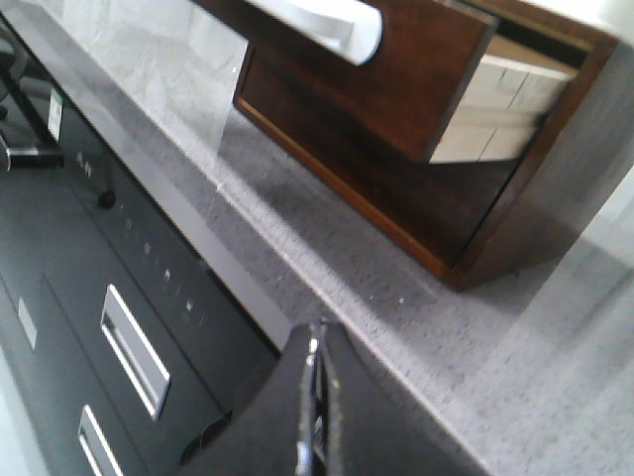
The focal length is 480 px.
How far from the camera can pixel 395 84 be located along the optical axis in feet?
0.89

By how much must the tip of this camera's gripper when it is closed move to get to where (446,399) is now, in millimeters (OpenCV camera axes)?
(71, 66, 163)

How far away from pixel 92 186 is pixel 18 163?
0.23 m

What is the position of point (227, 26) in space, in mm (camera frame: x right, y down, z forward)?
(-75, -162, 393)

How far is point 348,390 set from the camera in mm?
83

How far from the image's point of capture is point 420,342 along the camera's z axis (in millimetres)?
316

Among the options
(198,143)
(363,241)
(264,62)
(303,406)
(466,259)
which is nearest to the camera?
(303,406)

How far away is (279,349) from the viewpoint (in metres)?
0.36

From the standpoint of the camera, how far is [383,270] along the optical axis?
0.37 meters

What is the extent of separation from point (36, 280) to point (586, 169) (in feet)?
2.80

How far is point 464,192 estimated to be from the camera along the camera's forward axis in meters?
0.36

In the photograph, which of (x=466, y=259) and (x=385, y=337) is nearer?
(x=385, y=337)

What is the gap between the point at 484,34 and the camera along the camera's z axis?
0.760 feet

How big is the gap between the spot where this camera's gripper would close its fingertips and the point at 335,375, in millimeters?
29

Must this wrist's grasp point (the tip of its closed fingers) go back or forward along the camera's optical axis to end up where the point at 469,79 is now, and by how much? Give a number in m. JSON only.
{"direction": "forward", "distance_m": 0.129}

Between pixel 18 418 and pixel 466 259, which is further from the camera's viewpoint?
pixel 18 418

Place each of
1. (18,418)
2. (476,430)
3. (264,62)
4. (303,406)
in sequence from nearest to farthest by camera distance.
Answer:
1. (303,406)
2. (476,430)
3. (264,62)
4. (18,418)

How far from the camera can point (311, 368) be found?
91mm

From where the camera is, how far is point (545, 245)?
463 millimetres

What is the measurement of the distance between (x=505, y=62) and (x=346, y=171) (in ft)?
0.68

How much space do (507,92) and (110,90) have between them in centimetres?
39.8

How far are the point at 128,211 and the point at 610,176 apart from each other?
49.1 centimetres

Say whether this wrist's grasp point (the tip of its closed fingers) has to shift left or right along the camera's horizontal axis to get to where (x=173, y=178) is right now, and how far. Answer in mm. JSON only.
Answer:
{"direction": "left", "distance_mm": 134}

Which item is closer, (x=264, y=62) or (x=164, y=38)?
(x=264, y=62)

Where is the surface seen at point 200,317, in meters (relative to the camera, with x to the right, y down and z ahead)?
(-0.112, 0.084, 0.452)

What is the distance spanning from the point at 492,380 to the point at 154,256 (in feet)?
1.16

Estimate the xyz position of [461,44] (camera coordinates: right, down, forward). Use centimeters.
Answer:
(6.9, -9.0, 24.0)
